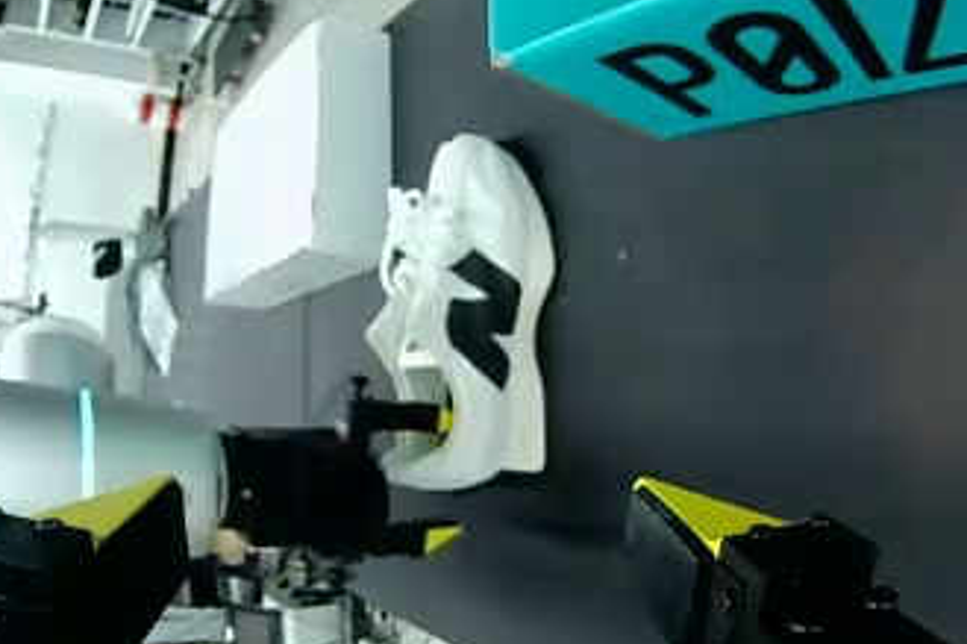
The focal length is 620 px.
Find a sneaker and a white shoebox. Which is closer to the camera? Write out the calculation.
Sneaker: at (468, 266), depth ≈ 46.9 cm
White shoebox: at (304, 148), depth ≈ 66.2 cm
Comparison: 46.9 < 66.2
Closer: sneaker
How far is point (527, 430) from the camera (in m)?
0.463
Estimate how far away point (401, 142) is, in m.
0.685
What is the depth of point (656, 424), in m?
0.386
